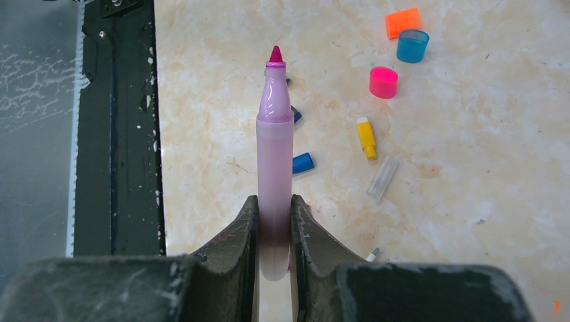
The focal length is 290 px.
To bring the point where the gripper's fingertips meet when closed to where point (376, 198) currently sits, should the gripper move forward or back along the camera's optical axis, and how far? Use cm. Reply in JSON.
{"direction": "forward", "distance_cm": 11.7}

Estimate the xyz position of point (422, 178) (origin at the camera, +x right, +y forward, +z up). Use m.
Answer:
(0.124, 0.262, -0.014)

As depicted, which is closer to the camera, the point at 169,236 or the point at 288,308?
the point at 288,308

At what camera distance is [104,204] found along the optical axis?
1.120 ft

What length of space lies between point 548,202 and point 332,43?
0.247m

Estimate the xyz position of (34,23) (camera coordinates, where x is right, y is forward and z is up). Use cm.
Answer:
(-40.9, 47.0, 22.8)

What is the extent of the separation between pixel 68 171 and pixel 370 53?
394mm

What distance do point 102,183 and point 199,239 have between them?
14.9 cm

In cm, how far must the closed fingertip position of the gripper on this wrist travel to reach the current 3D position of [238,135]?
18.8

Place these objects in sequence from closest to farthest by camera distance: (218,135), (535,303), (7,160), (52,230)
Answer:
(535,303) → (218,135) → (52,230) → (7,160)

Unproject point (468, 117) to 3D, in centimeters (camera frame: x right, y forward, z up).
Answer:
(16.8, 26.4, 4.2)

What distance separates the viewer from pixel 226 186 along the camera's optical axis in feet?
1.024

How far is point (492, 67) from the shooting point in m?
0.270

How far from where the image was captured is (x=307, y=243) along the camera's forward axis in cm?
8.6

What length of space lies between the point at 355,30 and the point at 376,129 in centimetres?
11.8

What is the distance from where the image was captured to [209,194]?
31.5 centimetres

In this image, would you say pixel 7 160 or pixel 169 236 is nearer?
pixel 169 236

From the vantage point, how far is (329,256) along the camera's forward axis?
0.248 feet

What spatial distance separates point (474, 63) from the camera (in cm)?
27.5

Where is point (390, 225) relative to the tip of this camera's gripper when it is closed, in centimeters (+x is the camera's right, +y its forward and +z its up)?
(9.8, 11.0, -3.6)

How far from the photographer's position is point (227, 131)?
0.329 m

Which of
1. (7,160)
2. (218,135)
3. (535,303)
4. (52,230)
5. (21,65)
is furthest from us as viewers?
(21,65)

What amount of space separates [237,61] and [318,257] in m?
0.319

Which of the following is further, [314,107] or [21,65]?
[21,65]

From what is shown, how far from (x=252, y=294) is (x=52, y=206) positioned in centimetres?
40.4

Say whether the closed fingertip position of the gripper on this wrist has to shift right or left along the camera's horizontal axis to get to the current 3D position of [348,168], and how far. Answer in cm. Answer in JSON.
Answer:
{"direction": "right", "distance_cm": 6.5}

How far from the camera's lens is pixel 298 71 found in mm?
324
